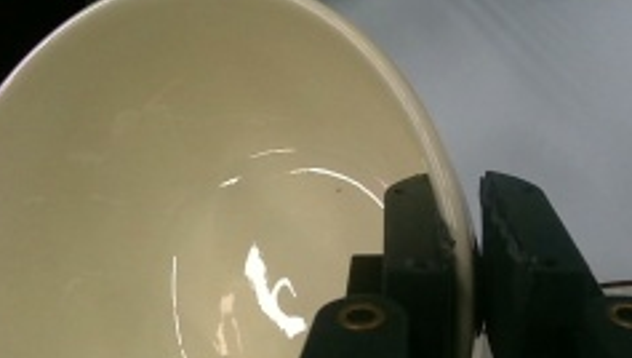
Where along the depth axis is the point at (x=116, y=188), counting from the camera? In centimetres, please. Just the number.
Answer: 19.4
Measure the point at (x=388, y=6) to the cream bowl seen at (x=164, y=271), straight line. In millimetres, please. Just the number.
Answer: 194
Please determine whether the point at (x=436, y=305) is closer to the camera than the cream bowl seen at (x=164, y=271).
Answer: yes
